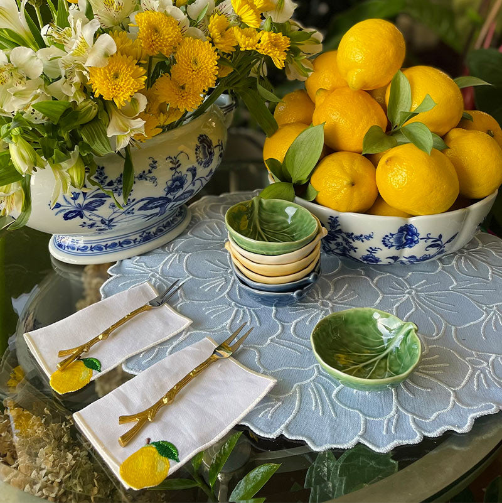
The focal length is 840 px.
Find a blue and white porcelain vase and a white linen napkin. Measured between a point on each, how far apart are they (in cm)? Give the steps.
Blue and white porcelain vase: pixel (145, 201), depth ≈ 82.1 cm
White linen napkin: pixel (182, 413), depth ≈ 67.4 cm
Gap across the image ≈ 18.5 cm
Depth gap = 82.1 - 67.4 = 14.7 cm
Total distance = sqrt(gap across the image^2 + depth gap^2) = sqrt(18.5^2 + 14.7^2) = 23.6 cm
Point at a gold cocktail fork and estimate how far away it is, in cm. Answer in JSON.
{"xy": [177, 387], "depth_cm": 68.8}
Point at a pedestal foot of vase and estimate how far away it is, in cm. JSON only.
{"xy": [119, 241], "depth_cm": 85.4}
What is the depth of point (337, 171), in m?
0.78
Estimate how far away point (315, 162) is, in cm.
79.6
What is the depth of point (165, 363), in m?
0.71
